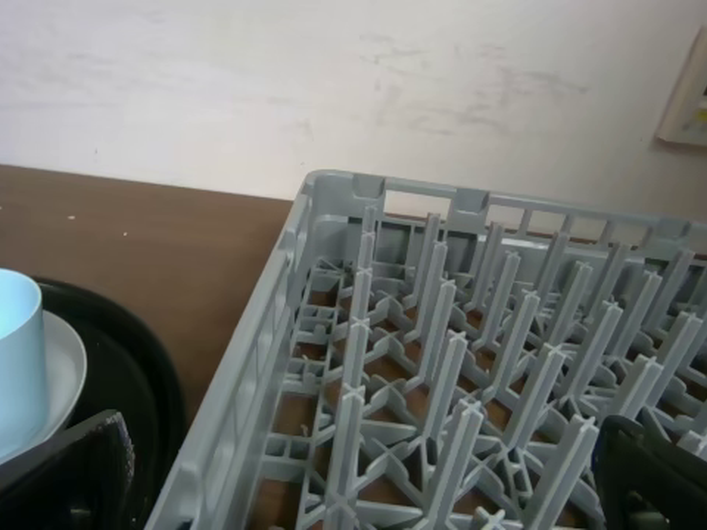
Estimate how far from the lens pixel (617, 74) is.
A: 114 centimeters B: 53 centimeters C: 247 centimeters D: 25 centimeters
B

distance from pixel (424, 77) to pixel (650, 320)?
A: 74 centimeters B: 34 centimeters
B

Give me the depth of pixel (124, 192).
A: 123 centimeters B: 59 centimeters
B

What's the camera's distance to pixel (472, 315)?
A: 43 centimeters B: 19 centimeters
A

Which sits closer to the camera, pixel (424, 77) or pixel (650, 320), in this frame?
A: pixel (650, 320) B: pixel (424, 77)
A

Please report the distance between the lens and pixel (71, 365).
A: 16 centimeters B: 31 centimeters
B

